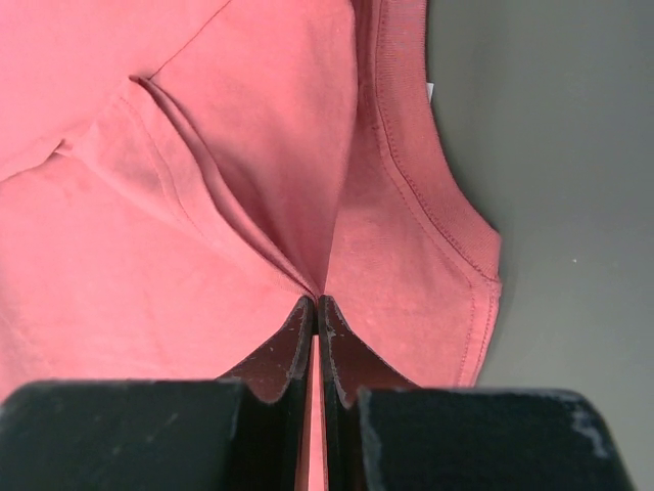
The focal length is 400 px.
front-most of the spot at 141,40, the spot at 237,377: The spot at 237,377.
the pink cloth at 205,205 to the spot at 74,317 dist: 222 mm.
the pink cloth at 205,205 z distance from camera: 214 mm.
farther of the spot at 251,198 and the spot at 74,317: The spot at 74,317.
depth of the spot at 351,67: 182 mm.
